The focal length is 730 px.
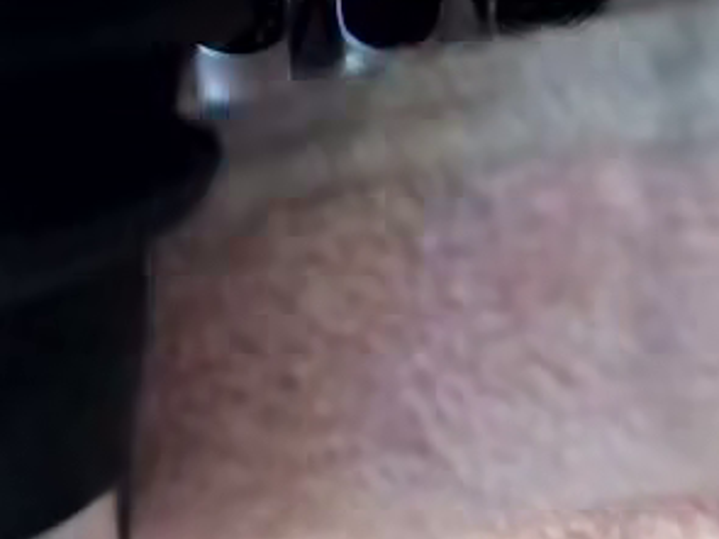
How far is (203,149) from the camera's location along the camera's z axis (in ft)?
0.196

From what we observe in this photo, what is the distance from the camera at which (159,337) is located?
0.079 m

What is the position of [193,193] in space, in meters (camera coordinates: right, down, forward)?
(-0.013, -0.006, 0.059)

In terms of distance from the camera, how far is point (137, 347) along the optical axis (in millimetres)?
62

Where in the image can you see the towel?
(625,464)

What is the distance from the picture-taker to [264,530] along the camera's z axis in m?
0.089

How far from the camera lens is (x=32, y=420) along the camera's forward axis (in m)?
0.053

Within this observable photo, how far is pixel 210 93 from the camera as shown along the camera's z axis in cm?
8.2

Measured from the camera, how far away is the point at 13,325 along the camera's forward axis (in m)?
0.051

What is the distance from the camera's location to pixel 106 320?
2.25 inches
